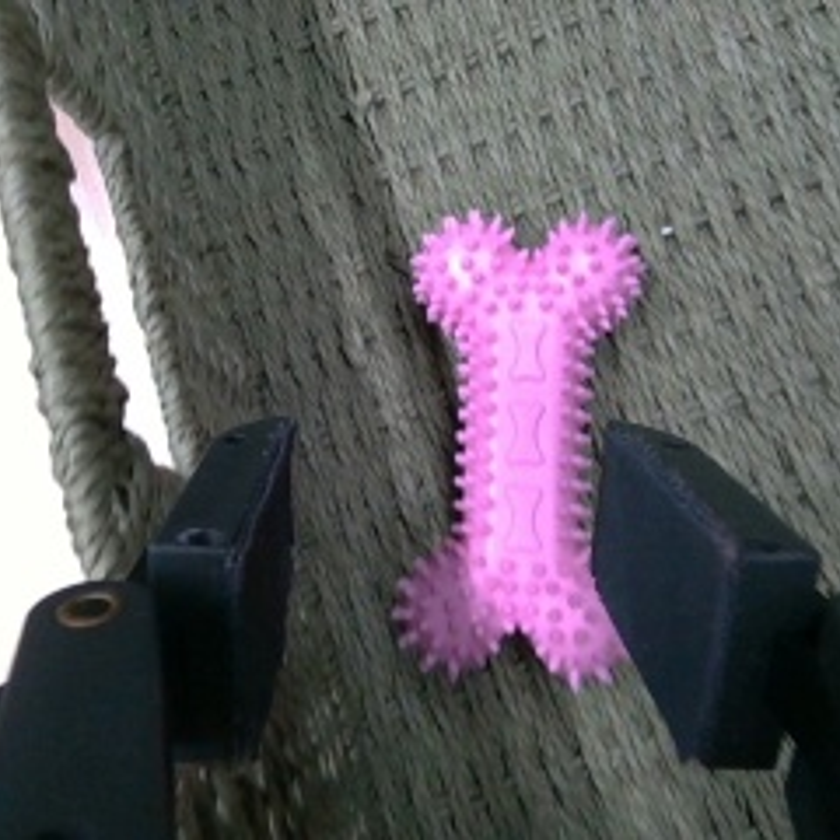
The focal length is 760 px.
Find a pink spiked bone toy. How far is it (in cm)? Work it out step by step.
Pixel: (523, 306)
Edges: (509, 632), (523, 255)
Apparent size = sqrt((523 - 509)**2 + (632 - 255)**2) = 377 px
Actual size ~ 9.3 cm
Depth = focal length * actual size / apparent size = 760 * 9.3 / 377 = 18.7 cm
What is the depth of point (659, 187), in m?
0.217
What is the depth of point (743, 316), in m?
0.208
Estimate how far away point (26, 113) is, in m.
0.122
